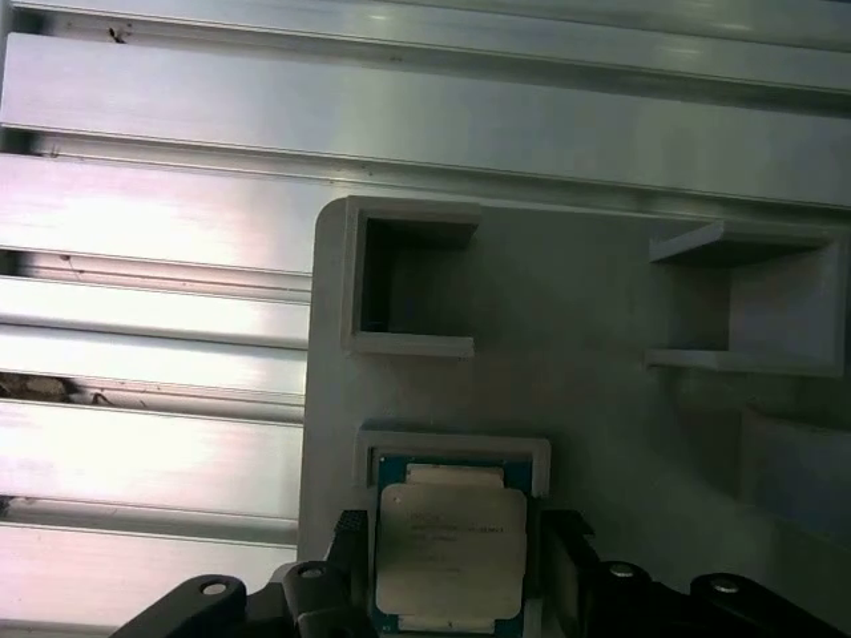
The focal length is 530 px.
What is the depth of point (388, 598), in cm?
15.1
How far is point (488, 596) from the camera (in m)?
0.15
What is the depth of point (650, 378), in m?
0.17
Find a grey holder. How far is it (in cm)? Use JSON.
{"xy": [758, 289], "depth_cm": 15.5}
